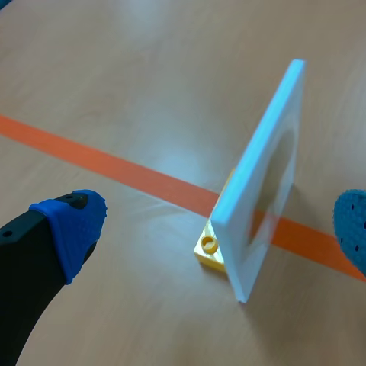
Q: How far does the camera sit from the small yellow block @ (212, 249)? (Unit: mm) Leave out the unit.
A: 174
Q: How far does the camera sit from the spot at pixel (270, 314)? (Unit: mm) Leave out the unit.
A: 161
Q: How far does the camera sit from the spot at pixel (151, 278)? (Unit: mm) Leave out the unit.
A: 187
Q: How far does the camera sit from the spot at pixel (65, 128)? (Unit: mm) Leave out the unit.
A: 274
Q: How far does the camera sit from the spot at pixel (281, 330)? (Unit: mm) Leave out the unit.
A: 156
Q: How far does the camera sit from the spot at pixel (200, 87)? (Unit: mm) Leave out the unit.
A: 264
